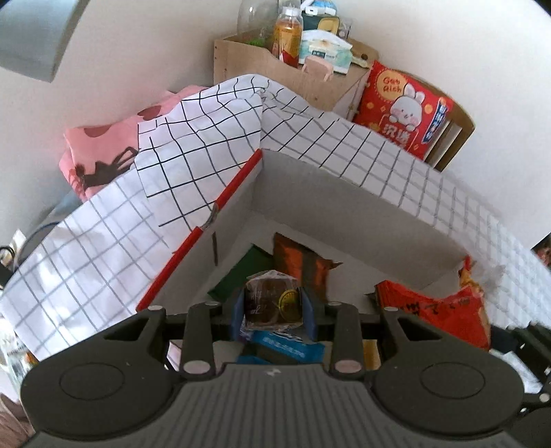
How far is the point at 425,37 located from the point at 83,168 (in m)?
1.13

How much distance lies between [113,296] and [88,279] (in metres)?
0.04

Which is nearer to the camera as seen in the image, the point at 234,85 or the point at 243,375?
the point at 243,375

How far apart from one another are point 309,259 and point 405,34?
39.36 inches

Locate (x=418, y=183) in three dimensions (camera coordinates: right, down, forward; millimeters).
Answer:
(285, -90, 442)

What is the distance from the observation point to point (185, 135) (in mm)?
389

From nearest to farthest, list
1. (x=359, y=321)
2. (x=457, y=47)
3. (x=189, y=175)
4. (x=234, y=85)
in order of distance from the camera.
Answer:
(x=359, y=321) → (x=189, y=175) → (x=234, y=85) → (x=457, y=47)

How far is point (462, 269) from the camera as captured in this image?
9.19 inches

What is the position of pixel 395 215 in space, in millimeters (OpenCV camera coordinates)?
(133, -16, 258)

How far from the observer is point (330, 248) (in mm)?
334

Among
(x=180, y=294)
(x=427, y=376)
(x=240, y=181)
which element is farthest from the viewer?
(x=240, y=181)

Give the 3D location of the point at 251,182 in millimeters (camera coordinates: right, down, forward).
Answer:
(-23, -51, 274)

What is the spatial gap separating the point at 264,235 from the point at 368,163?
25.7 cm

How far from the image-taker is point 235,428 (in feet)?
0.13

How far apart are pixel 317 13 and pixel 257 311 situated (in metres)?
0.87

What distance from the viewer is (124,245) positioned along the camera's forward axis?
0.951 ft

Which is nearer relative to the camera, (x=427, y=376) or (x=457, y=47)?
(x=427, y=376)

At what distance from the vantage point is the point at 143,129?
1.371 feet

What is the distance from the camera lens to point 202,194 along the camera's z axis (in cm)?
35.6

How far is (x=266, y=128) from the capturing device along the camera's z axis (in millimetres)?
444

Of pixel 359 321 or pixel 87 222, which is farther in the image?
pixel 87 222

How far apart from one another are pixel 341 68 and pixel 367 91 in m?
0.28

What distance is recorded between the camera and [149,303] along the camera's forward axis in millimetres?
168
